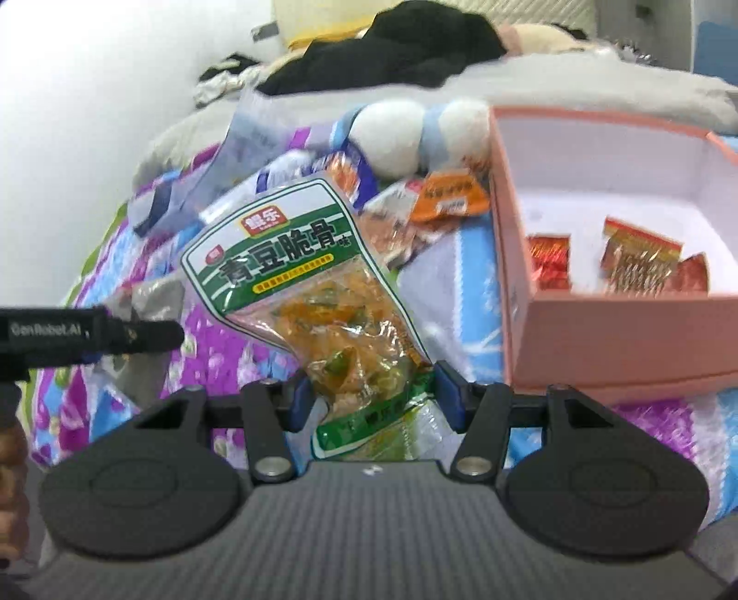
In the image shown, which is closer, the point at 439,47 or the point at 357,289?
the point at 357,289

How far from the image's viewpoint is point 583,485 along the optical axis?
4.4cm

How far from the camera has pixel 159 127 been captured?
1.269m

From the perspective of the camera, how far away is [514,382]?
20.0 centimetres

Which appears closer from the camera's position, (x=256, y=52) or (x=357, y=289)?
(x=357, y=289)

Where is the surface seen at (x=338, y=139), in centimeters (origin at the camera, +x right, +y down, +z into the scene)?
(-5.9, -24.6, 53.6)

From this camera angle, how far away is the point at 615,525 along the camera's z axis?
33 millimetres

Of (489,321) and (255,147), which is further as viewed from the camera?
(255,147)

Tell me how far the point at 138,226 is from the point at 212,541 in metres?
0.567

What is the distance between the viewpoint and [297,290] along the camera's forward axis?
13.5 cm

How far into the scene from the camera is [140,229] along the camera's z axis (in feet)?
1.493

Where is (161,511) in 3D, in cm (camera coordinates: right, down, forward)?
(-3.4, 3.6, 3.8)

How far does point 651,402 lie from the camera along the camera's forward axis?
18.2cm

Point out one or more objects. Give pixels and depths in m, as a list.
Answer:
- open pink box (599, 333): 0.148 m
- green snack bag (295, 258): 0.137 m

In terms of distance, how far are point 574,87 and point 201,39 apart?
199.3 cm

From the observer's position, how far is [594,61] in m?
0.656

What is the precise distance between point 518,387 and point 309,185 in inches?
6.85

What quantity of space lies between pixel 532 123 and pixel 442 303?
0.247 meters
